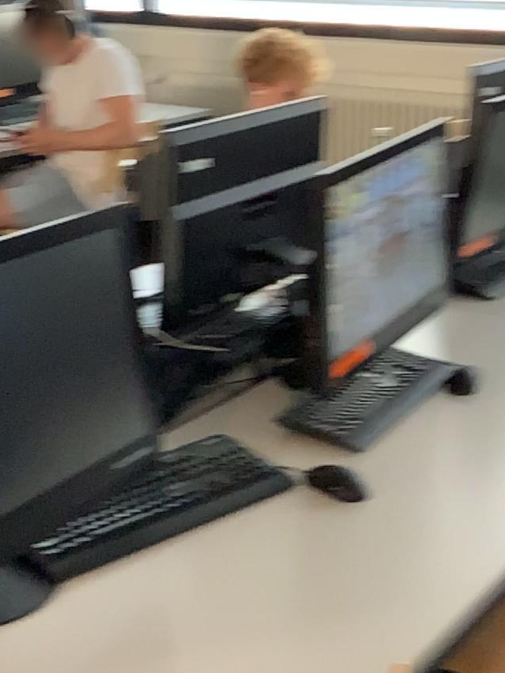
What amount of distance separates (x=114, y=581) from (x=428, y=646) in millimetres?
428

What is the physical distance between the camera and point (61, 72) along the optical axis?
16.2 feet

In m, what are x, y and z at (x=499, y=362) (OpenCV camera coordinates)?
(0.49, 0.05, 2.48)

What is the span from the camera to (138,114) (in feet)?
16.6

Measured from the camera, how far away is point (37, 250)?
158cm

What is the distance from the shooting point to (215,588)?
1.65 metres

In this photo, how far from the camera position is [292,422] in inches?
85.9

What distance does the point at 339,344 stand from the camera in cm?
212

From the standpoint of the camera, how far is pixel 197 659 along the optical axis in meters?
1.49

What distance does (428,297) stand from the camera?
95.3 inches

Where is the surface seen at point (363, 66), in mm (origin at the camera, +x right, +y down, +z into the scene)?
(291, -706, 3332)

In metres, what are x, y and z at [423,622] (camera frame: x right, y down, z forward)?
(0.21, 0.36, 1.56)

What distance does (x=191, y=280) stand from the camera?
259cm
